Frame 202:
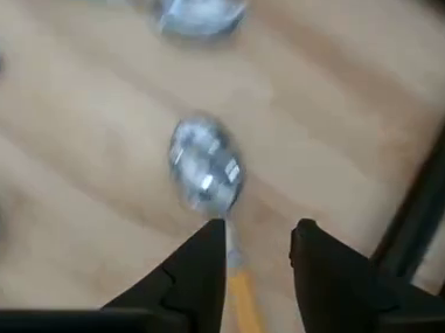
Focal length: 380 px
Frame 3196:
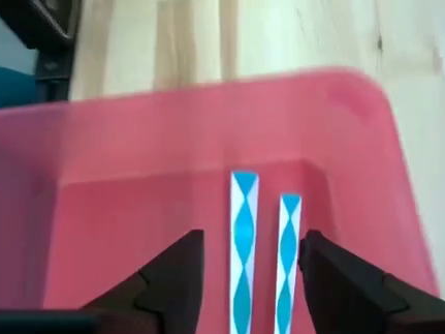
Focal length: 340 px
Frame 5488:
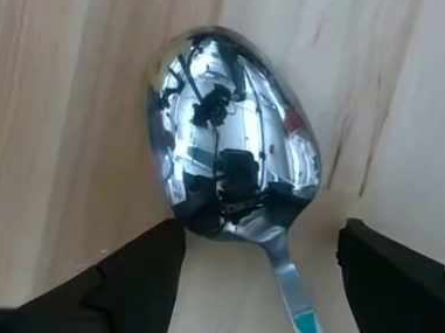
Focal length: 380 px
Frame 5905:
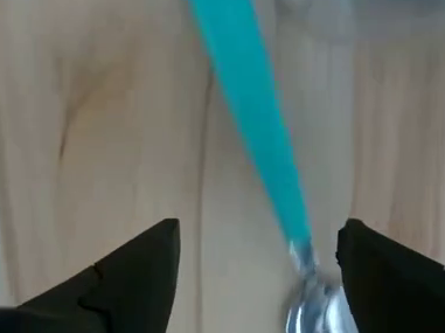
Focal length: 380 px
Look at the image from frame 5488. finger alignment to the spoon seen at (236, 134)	0.7 cm left, 3.2 cm up.
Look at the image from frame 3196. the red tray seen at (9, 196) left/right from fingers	11.7 cm left.
